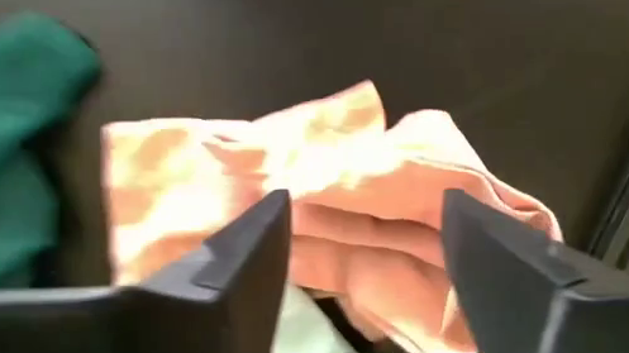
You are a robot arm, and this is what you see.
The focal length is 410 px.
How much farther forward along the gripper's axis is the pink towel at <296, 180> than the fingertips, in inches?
2.8 inches
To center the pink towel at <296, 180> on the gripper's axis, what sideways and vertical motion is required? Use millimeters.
left by 26 millimeters, then down by 28 millimeters
